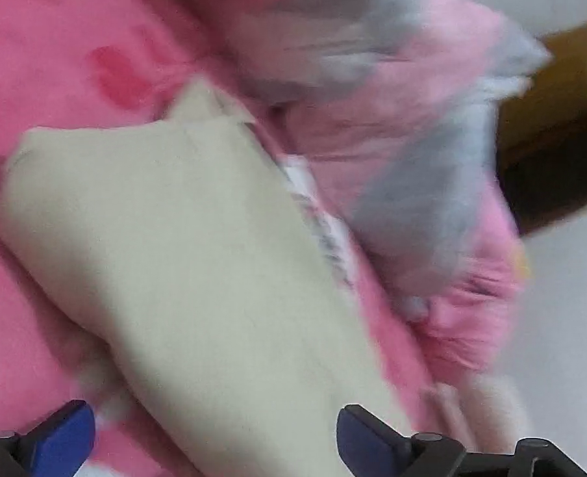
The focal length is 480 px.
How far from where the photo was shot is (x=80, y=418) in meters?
0.11

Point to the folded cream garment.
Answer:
(187, 272)

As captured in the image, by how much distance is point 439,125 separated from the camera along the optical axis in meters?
0.61

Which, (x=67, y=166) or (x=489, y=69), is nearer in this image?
(x=67, y=166)

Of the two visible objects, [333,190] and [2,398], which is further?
[333,190]

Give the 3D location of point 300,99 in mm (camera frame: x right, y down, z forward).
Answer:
(11, -150, 514)

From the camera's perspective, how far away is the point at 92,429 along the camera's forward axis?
0.12 m

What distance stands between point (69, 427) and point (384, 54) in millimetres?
461

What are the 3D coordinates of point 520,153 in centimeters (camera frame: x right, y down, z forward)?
(137.0, -53.6, 267.9)

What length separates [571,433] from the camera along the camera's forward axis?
135.9 centimetres

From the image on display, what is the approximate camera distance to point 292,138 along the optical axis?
0.57 meters

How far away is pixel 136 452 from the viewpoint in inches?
5.55

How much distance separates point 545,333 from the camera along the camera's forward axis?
5.601 feet

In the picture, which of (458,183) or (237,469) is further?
(458,183)

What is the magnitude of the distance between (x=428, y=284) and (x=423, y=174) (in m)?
0.18

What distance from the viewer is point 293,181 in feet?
1.75

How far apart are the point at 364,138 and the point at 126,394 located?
48.5 cm

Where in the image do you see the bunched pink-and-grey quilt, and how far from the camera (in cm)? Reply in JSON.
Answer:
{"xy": [401, 84], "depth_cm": 50.8}

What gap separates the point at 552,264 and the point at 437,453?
2152mm
